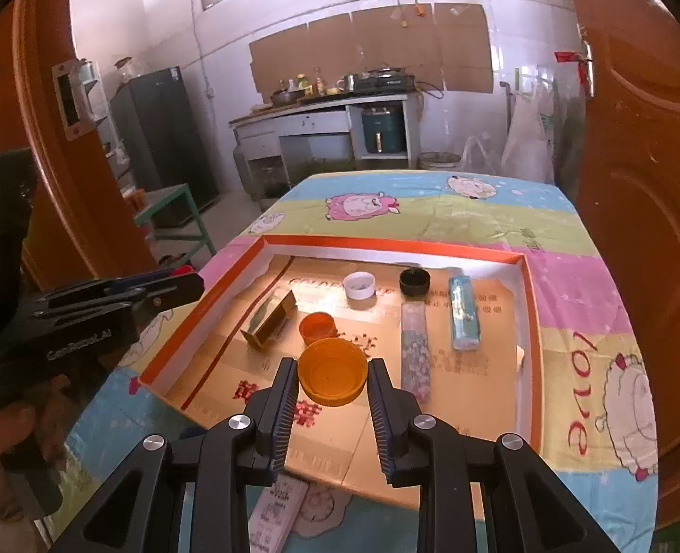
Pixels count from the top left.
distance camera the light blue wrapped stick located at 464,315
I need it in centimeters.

21.8 centimeters

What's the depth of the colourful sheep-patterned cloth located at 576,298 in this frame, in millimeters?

224 millimeters

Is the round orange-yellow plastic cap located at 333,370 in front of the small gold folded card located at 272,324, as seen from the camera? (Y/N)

Y

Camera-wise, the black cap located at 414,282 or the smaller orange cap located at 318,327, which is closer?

the smaller orange cap

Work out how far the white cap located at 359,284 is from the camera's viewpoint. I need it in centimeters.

28.0 centimeters

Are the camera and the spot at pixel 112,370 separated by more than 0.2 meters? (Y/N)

Y

